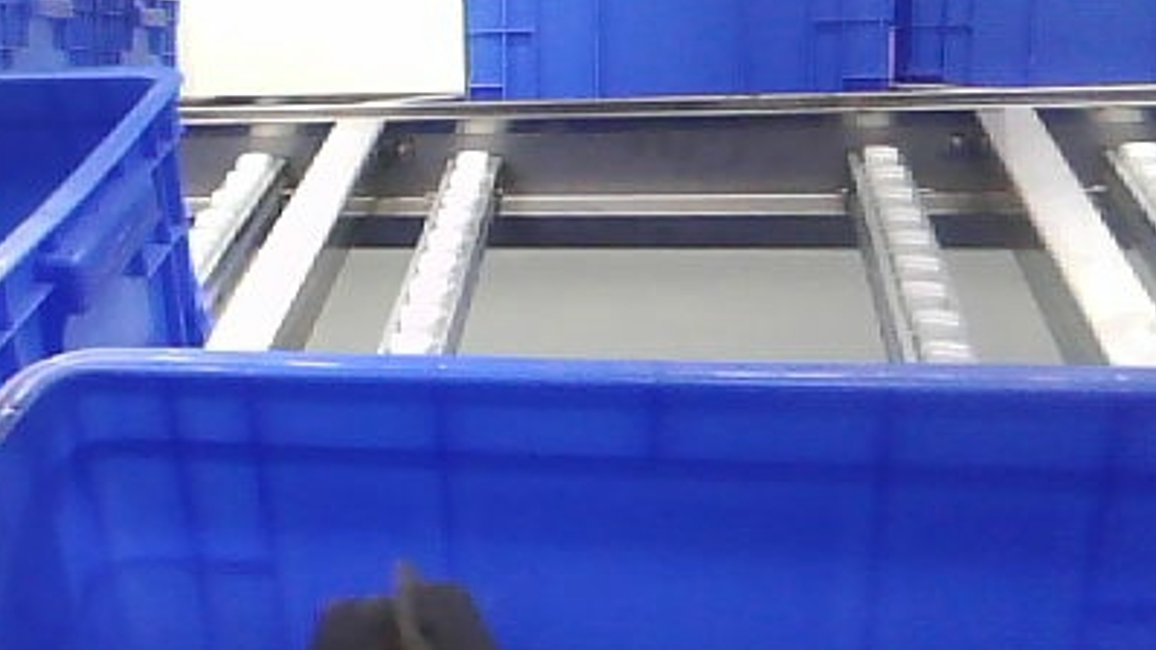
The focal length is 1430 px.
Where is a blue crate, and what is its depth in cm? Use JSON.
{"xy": [730, 15], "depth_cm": 144.8}
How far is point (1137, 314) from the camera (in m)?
0.751
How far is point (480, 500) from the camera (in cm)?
48.1
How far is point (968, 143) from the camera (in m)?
1.062
